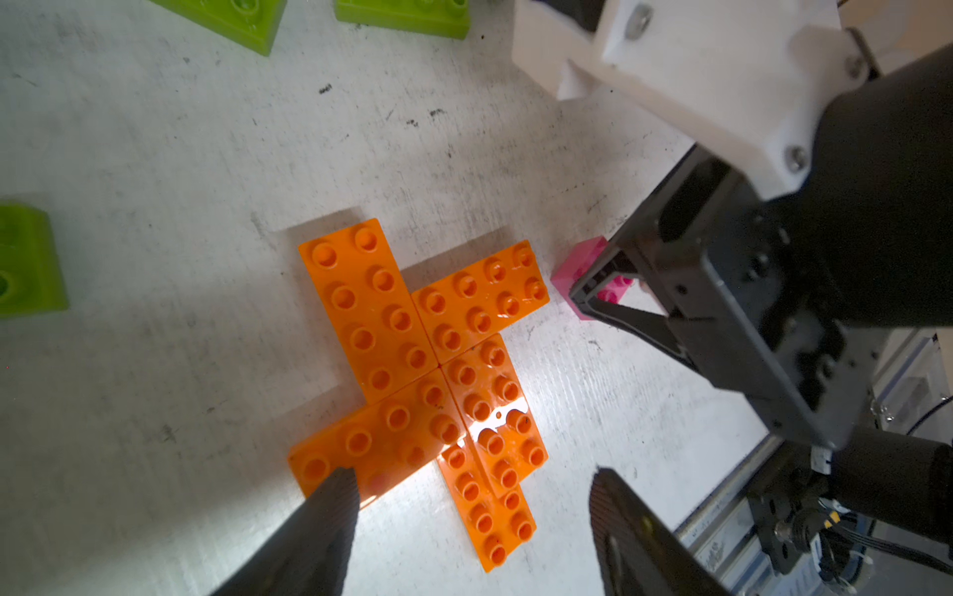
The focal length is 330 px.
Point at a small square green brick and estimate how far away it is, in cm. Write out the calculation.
Position in the image: (442, 23)
Edge pixels: (338, 19), (469, 19)
Apparent span = 469 - 338 = 131 px
Real span ~ 6.1 cm
Depth = focal length * real span / apparent span = 330 * 6.1 / 131 = 15.4 cm
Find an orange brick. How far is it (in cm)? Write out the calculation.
Position in the image: (474, 303)
Edge pixels: (425, 329), (540, 274)
Apparent span = sqrt((540 - 425)**2 + (329 - 274)**2) = 127 px
Real span ~ 6.0 cm
Depth = focal length * real span / apparent span = 330 * 6.0 / 127 = 15.6 cm
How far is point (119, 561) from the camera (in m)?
0.112
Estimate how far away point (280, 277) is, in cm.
13.4
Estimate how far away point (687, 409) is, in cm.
22.6
